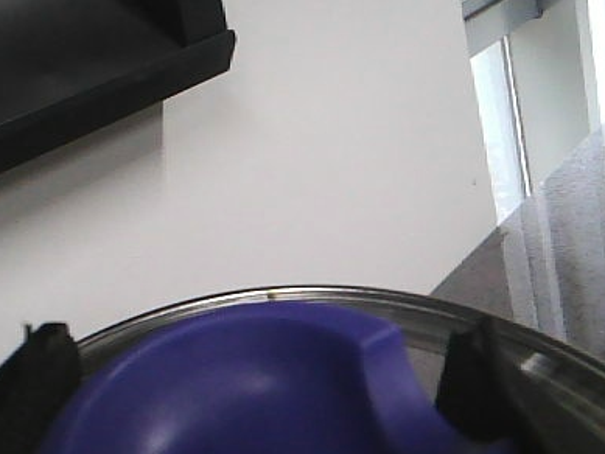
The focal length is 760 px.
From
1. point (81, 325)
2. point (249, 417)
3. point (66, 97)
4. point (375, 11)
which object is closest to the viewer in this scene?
point (249, 417)

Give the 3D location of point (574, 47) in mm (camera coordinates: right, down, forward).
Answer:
(552, -366, 1571)

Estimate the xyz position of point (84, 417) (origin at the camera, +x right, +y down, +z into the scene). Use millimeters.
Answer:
(-27, 24, 97)

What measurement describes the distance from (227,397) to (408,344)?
0.081 m

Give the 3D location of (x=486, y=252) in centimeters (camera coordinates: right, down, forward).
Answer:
(18.6, 2.5, 79.4)

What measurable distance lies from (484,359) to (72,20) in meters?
0.337

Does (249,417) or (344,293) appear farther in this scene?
(344,293)

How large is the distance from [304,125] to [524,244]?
321mm

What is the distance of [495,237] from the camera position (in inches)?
32.11

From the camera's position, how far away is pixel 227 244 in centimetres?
53.5

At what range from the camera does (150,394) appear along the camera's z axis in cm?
10.4

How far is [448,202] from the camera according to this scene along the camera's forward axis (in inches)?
29.82

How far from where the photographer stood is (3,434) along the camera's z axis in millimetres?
82

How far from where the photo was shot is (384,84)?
0.652 meters

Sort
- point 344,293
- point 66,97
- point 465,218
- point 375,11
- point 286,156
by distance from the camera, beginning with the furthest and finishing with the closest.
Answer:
1. point 465,218
2. point 375,11
3. point 286,156
4. point 66,97
5. point 344,293

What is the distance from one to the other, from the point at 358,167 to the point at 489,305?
0.606 feet

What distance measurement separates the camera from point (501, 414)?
0.307 ft

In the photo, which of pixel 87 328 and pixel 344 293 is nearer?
pixel 344 293

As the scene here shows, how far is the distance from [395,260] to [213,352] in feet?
1.956

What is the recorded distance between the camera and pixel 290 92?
56.1 cm

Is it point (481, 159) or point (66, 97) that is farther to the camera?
point (481, 159)

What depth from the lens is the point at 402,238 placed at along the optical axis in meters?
0.701

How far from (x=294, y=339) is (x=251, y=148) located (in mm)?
437
